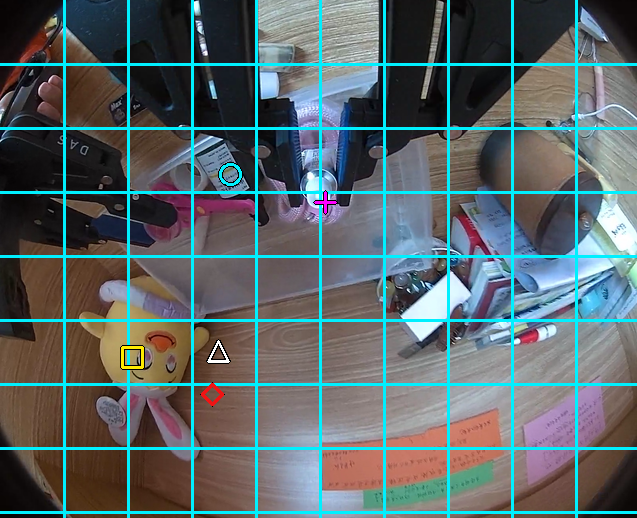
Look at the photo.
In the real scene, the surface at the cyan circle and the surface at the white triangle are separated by 29.5 centimeters, point to point.
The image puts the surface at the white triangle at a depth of 35.0 centimeters.
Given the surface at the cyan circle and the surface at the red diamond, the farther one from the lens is the surface at the red diamond.
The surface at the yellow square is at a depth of 22.4 centimeters.
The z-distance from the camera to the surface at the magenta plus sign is 10.4 centimeters.
